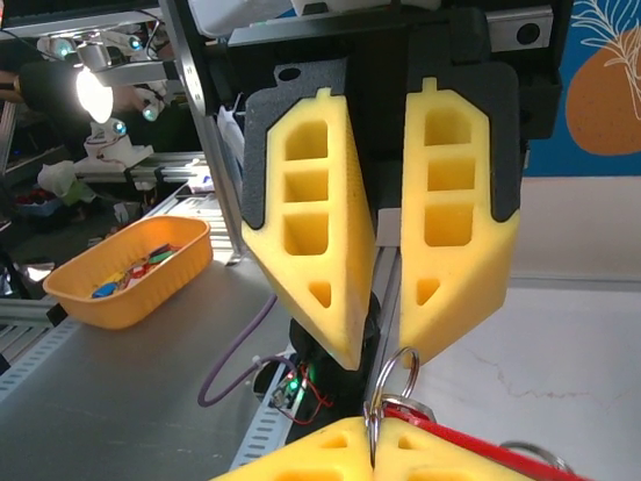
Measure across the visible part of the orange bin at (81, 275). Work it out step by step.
Physical size ~ 24.5 cm
Edge pixels: (67, 313), (209, 227)
Size in the image = sqrt((209 - 67)**2 + (313 - 227)**2) = 166 px
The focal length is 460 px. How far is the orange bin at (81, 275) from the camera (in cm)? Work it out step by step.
Depth = focal length * physical size / size in the image = 460 * 24.5 / 166 = 67.9 cm
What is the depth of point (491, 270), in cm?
9.8
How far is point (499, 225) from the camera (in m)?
0.10
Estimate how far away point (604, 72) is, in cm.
57.5
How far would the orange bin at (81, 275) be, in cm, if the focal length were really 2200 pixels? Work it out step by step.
Depth = focal length * physical size / size in the image = 2200 * 24.5 / 166 = 324.7 cm
